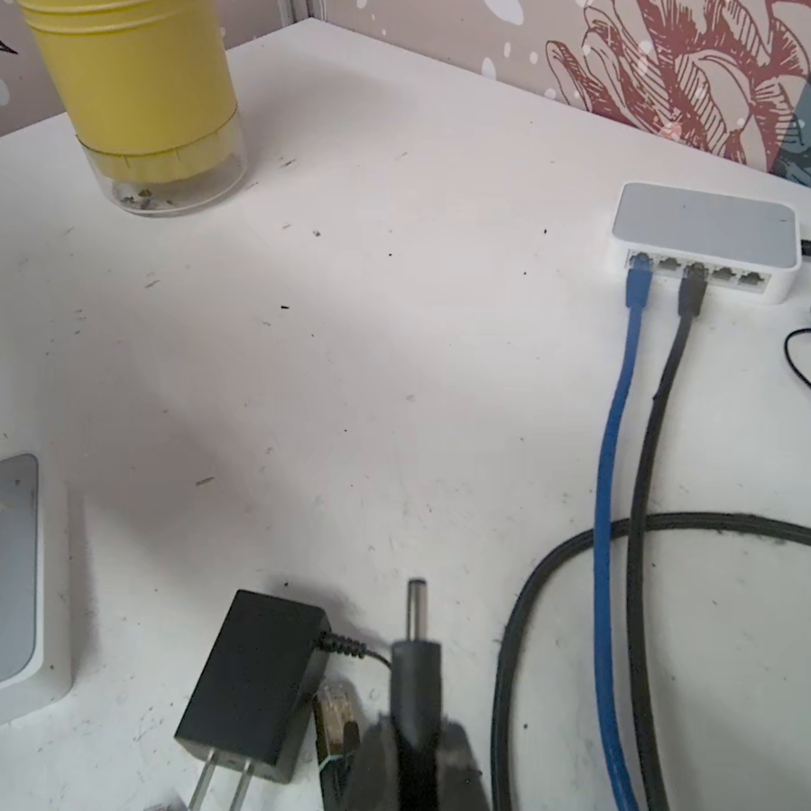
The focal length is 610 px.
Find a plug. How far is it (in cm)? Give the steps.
Position in the image: (240, 728)
Edge pixels: (192, 692), (303, 725)
Size in the image = sqrt((303 - 192)^2 + (725 - 692)^2) = 116 px
Physical size ≈ 3.8 cm
Distance = focal length * physical size / size in the image = 610 * 3.8 / 116 = 20.0 cm
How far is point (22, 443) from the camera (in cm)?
30.3
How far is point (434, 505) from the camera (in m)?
0.269
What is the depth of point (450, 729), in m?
0.090
